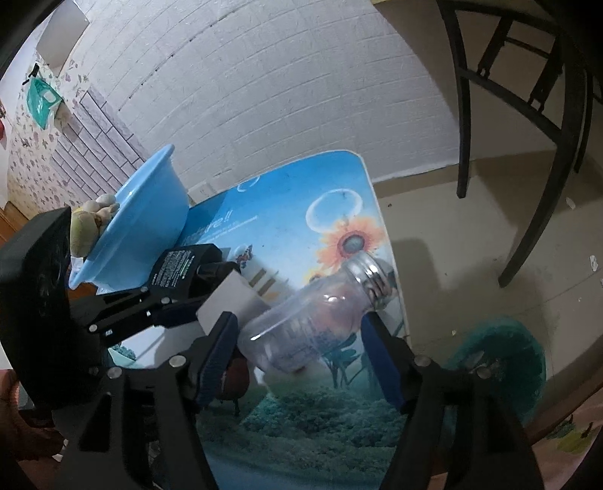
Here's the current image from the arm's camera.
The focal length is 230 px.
From the viewpoint of this photo, point (148,259) is 23.4 centimetres away.
From the viewpoint of this photo, point (264,170) is 80.4 centimetres away.
From the viewpoint of this photo, point (399,181) is 80.4 centimetres away.
From the viewpoint of this photo, point (348,113) is 60.8 centimetres away.
From the viewpoint of this photo, point (445,318) is 55.7 centimetres away.
From the viewpoint of this photo, point (354,160) is 21.7 centimetres away.
In camera coordinates, point (128,149) has a depth of 66.4 centimetres.
Measured point to point, point (354,160) and point (399,181) are 69.9 centimetres apart.
